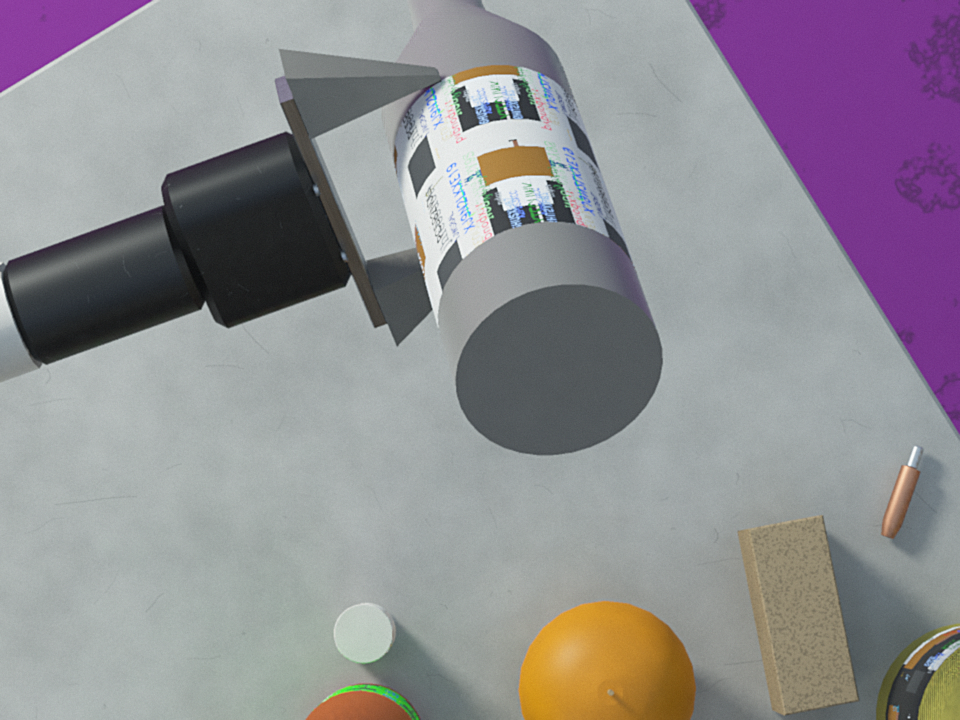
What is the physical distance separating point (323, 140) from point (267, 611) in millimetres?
224

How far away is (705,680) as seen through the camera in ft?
5.498

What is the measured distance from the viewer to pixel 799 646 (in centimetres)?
161.0

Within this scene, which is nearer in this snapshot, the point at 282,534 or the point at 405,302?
the point at 405,302

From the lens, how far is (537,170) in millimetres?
1322

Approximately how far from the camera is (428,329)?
1.685m

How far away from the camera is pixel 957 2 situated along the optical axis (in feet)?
7.565

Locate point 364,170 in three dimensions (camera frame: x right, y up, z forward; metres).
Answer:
(-0.055, 0.090, 1.690)

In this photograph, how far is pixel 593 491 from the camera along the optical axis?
1.681 m

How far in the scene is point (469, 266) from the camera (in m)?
1.292

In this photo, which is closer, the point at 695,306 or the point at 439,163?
the point at 439,163

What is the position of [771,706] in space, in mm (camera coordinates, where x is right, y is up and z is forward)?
(137, -162, 1674)

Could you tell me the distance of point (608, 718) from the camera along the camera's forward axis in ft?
5.253

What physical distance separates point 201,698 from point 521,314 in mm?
467

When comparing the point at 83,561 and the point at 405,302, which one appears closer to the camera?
the point at 405,302

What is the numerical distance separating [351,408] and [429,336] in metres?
0.050

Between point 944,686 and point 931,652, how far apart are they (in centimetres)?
11.0

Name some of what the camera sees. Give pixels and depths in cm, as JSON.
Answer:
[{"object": "plug", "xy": [902, 494], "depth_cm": 167.2}, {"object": "box", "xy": [798, 615], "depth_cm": 161.0}]
